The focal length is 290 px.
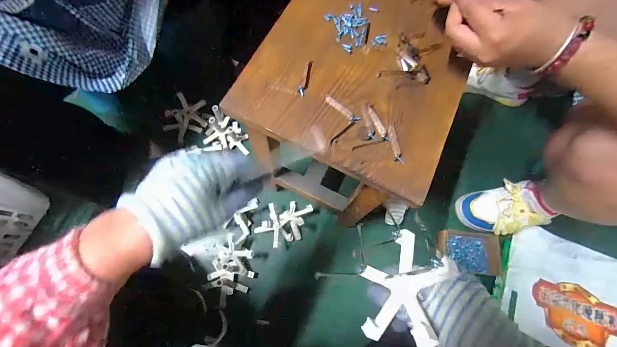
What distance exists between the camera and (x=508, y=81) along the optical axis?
832 mm

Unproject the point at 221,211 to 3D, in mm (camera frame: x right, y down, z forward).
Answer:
(-81, 35, 263)

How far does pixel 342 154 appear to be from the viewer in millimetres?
375

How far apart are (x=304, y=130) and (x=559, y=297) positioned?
0.792m

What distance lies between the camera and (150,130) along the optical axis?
739 millimetres

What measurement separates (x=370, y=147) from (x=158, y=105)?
602 millimetres

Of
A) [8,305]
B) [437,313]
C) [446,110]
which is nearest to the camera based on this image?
[8,305]

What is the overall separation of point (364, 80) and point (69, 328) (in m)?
0.412

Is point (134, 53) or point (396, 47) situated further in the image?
point (134, 53)

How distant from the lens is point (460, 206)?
777 mm

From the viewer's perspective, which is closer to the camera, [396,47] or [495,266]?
[396,47]

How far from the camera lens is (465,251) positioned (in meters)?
0.751

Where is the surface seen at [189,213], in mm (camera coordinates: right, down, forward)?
(-101, 33, 238)

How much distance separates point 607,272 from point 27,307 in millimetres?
1096

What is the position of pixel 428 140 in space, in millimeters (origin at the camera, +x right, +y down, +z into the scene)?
(160, -45, 389)

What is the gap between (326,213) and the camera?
0.757m

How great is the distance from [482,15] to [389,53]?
0.125 m

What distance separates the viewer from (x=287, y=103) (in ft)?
1.280

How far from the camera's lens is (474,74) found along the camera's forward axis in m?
0.874

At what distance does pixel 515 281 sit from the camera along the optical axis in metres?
0.727

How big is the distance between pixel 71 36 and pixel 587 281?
4.169 ft

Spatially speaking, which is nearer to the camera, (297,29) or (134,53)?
(297,29)

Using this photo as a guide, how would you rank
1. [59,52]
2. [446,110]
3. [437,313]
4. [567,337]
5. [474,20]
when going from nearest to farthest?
[437,313] < [474,20] < [446,110] < [59,52] < [567,337]
